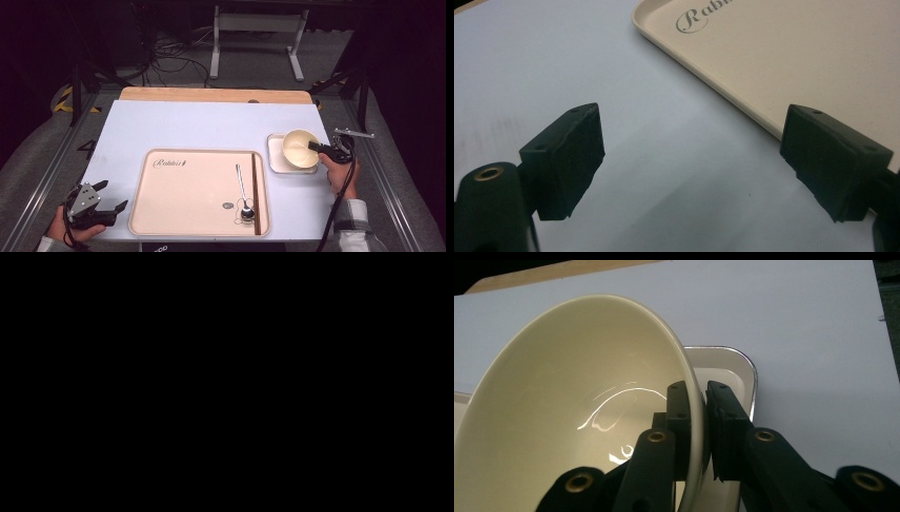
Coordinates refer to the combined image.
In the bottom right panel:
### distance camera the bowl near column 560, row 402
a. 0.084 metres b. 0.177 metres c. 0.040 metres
b

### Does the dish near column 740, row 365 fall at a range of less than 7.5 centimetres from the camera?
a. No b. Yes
a

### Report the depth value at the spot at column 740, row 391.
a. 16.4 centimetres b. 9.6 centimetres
a

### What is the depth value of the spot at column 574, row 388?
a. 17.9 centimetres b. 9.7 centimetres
a

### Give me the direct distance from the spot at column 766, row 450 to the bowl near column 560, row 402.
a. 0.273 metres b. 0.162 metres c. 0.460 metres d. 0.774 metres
b

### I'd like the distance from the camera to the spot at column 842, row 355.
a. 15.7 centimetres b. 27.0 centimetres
a

